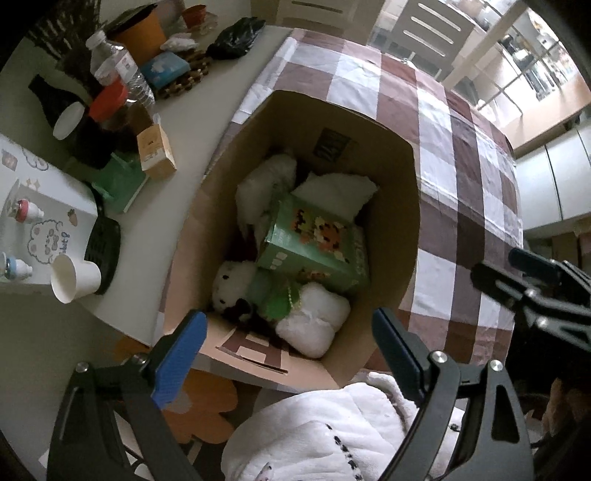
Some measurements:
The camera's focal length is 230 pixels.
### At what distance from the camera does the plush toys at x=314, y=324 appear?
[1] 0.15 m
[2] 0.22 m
2

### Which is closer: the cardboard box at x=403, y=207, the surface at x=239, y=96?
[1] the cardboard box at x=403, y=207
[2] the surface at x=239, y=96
1

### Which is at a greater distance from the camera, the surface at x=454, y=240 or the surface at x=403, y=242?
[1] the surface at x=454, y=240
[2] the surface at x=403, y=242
1

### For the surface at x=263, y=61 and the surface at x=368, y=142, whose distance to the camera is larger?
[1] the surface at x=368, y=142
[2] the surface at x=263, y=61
2

